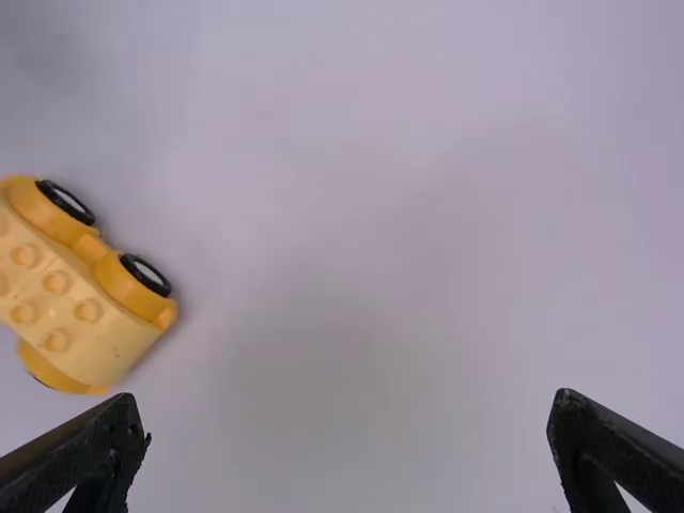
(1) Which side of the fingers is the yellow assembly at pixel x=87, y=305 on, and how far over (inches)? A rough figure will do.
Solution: 4 in left
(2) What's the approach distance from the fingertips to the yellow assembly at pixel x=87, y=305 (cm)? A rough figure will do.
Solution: 7 cm
